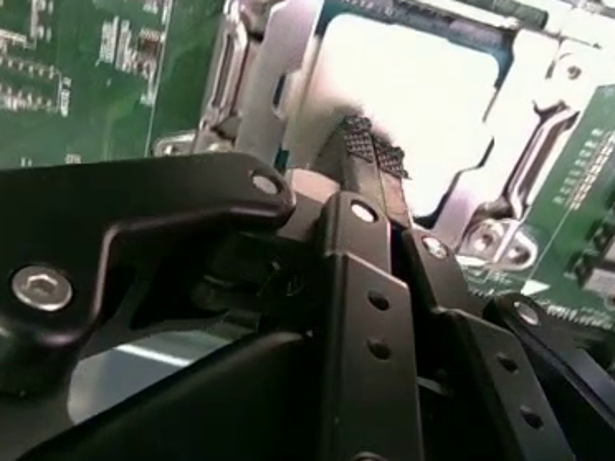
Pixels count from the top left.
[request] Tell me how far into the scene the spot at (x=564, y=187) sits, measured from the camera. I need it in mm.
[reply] 162
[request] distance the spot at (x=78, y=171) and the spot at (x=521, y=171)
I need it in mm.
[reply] 105
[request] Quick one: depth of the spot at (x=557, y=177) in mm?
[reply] 161
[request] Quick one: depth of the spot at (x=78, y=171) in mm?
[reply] 93
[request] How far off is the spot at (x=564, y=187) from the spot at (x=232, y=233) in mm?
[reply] 95
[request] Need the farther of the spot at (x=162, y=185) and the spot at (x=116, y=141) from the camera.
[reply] spot at (x=116, y=141)
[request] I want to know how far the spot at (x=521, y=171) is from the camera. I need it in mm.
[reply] 156
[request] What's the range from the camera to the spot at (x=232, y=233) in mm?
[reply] 105
